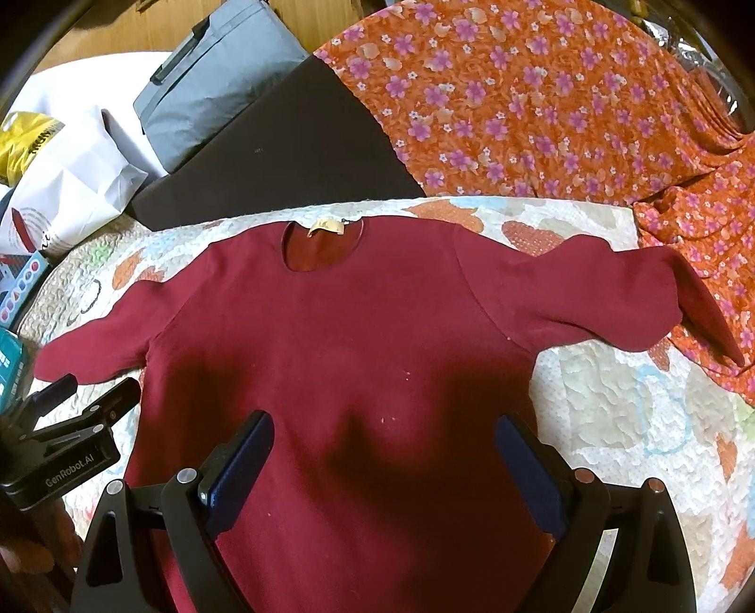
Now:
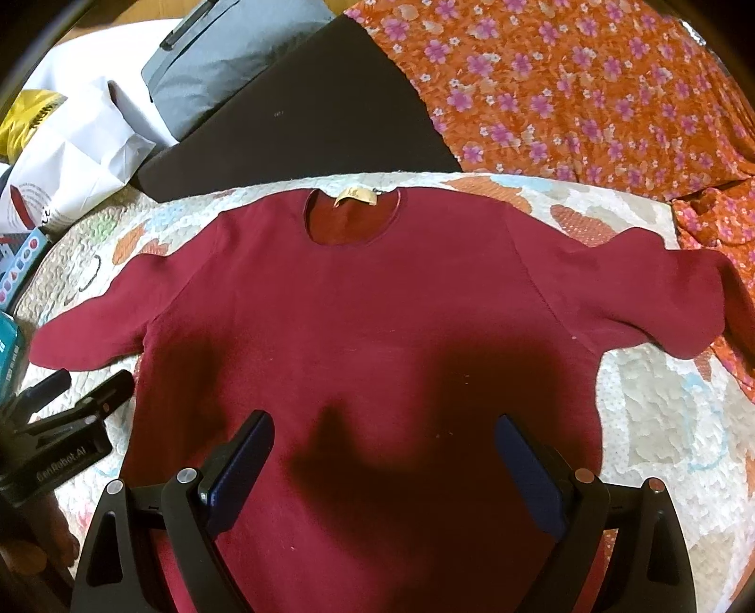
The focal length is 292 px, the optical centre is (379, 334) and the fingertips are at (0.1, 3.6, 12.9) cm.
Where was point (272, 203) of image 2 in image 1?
[254, 235]
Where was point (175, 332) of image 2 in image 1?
[174, 347]
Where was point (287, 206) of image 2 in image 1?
[267, 238]
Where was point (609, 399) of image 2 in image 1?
[549, 391]
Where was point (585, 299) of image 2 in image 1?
[522, 304]
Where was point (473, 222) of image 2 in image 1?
[423, 245]
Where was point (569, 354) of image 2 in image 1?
[505, 353]
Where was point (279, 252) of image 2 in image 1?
[260, 279]
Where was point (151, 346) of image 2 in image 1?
[153, 360]
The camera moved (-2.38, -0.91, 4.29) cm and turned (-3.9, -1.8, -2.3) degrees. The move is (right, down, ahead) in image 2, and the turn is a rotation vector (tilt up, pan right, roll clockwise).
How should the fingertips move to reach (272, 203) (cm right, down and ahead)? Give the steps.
Same point in image 1: (254, 235)
Lens distortion: too large to triangulate
Depth ≈ 28.3 cm
Right of the camera ≈ -11.8 cm
Down from the camera ≈ -14.5 cm
From the fingertips = (right, down, depth) - fingertips = (-11.8, -14.5, 28.3) - (0.1, 3.6, 12.9) = (-11.9, -18.1, 15.4) cm
Between the fingers? no
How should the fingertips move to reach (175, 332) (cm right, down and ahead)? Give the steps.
Same point in image 1: (174, 347)
Lens distortion: too large to triangulate
Depth ≈ 21.0 cm
Right of the camera ≈ -17.9 cm
Down from the camera ≈ -0.2 cm
From the fingertips = (right, down, depth) - fingertips = (-17.9, -0.2, 21.0) - (0.1, 3.6, 12.9) = (-18.0, -3.8, 8.1) cm
Between the fingers? no
